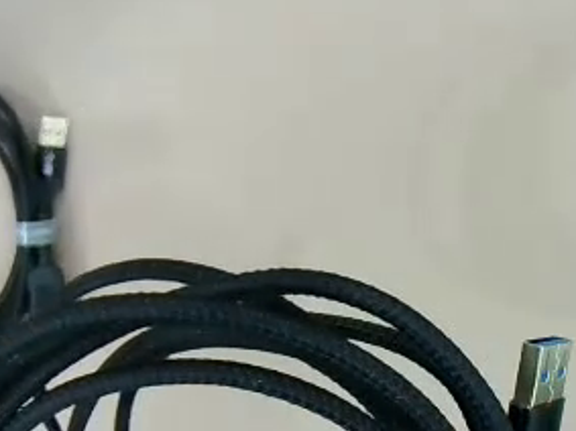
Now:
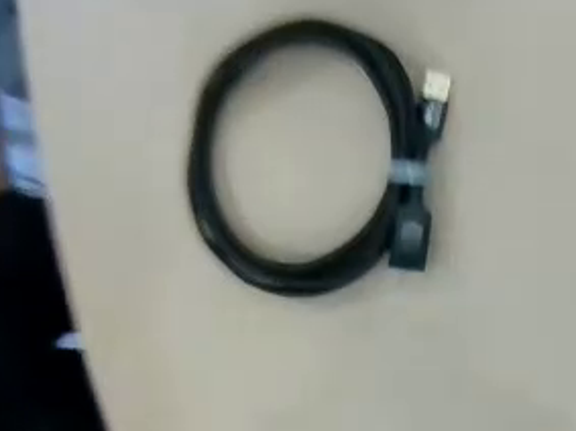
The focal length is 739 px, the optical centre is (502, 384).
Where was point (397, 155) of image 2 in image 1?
[22, 216]
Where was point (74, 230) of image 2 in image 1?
out of view
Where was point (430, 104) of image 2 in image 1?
[48, 152]
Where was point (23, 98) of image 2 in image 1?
out of view
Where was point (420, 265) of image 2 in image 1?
hidden
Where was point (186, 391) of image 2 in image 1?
out of view
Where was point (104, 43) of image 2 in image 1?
out of view
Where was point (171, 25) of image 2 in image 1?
out of view
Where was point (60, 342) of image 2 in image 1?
out of view
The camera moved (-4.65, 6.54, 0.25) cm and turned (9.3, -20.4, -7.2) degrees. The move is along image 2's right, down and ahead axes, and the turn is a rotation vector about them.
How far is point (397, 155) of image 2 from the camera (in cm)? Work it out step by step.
Match in image 1: (22, 216)
Lens distortion: too large to triangulate
Estimated depth ≈ 33.9 cm
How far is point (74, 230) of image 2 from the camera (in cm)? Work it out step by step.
Match in image 1: out of view, so can't triangulate
Estimated depth ≈ 42.5 cm
